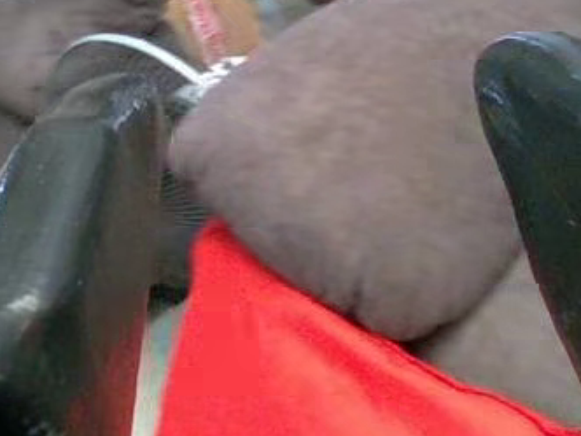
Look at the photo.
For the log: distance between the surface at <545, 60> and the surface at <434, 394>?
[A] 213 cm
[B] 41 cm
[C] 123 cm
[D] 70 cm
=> [B]
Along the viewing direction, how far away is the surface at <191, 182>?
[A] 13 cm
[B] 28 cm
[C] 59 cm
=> [C]
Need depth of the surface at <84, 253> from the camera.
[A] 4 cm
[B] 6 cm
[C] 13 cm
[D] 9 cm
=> [B]
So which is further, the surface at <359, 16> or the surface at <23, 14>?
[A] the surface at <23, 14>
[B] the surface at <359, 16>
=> [A]
